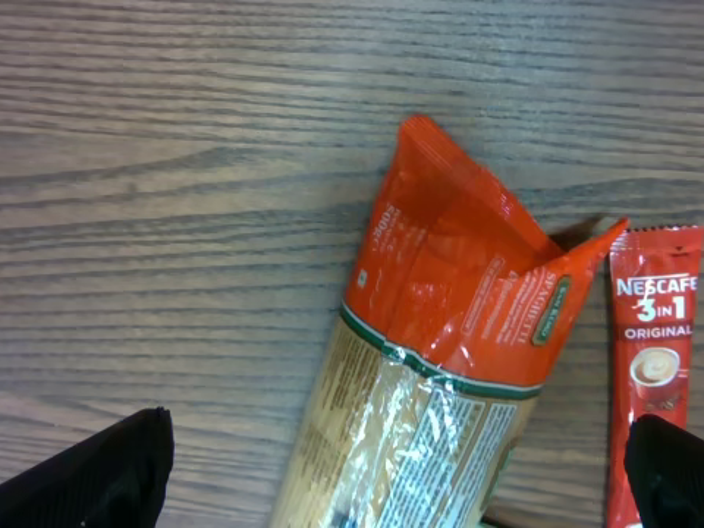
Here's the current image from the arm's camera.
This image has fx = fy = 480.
* **lateral correction for the packet at <465, 295>:** Right
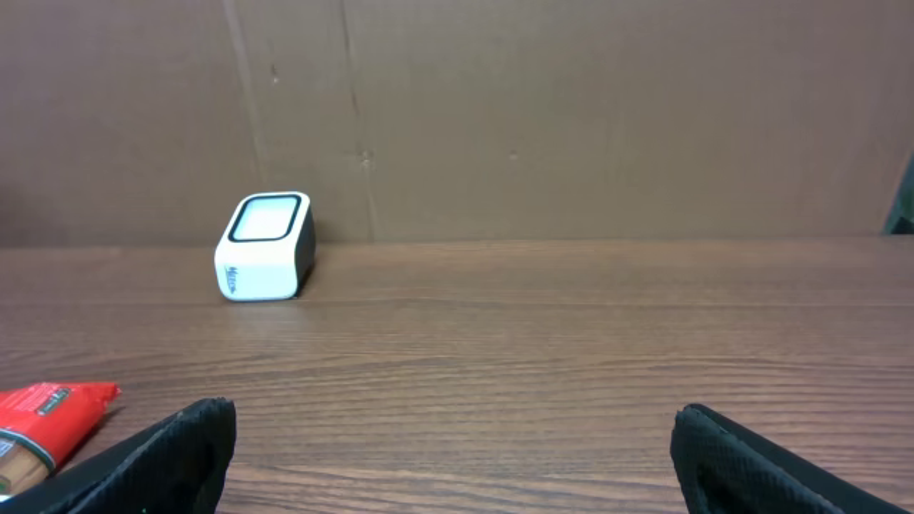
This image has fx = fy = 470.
* **lateral correction for the orange package at <52, 413>:** Left
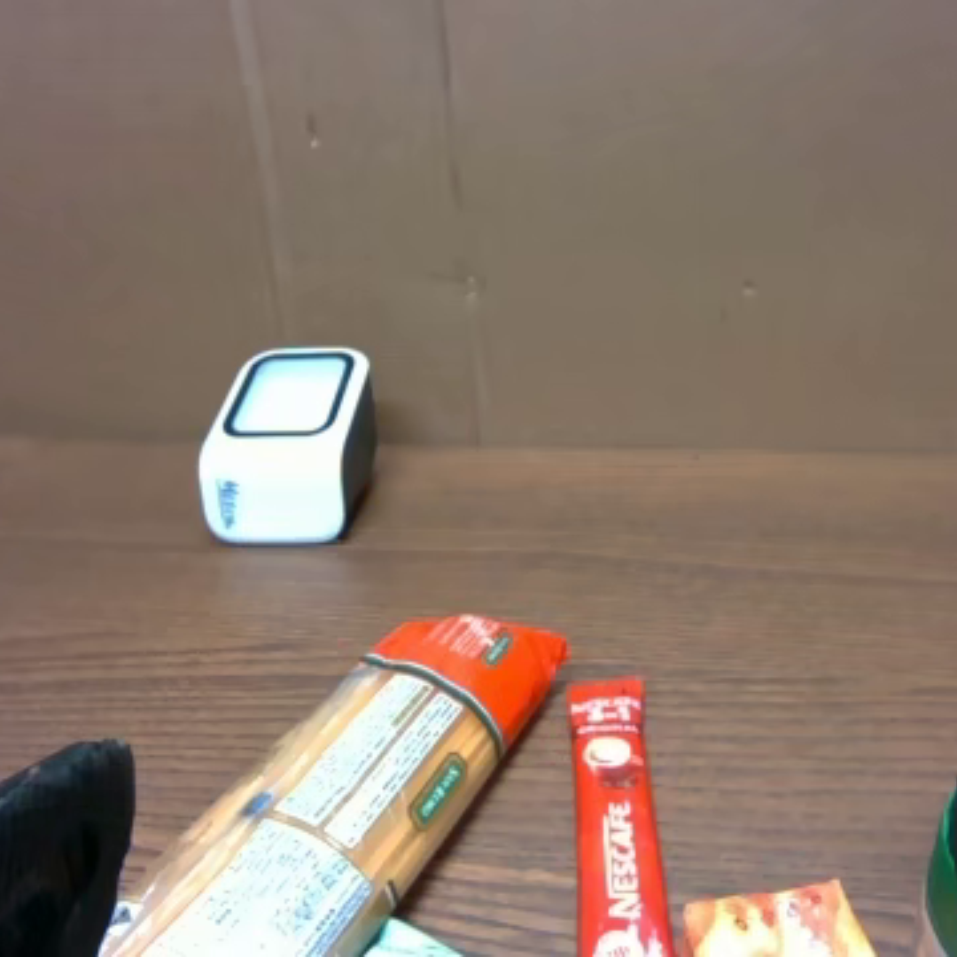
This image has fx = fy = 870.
* **lateral correction for the long pasta packet at <280, 878>:** Left
